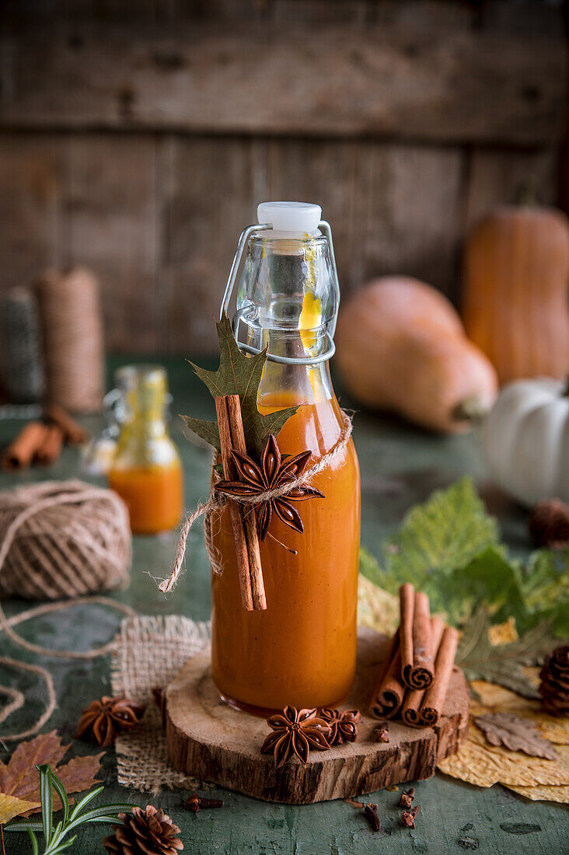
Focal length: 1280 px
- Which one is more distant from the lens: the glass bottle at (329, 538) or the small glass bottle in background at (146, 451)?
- Looks like the small glass bottle in background.
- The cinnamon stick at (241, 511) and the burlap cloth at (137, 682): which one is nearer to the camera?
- The cinnamon stick sits closer.
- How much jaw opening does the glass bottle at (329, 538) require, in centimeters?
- It measures about 5.3 centimeters.
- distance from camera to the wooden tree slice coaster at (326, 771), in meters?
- Roughly 0.495 meters.
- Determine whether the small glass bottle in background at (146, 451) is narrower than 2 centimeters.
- No
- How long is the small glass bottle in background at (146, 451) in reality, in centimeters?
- Roughly 9.7 centimeters.
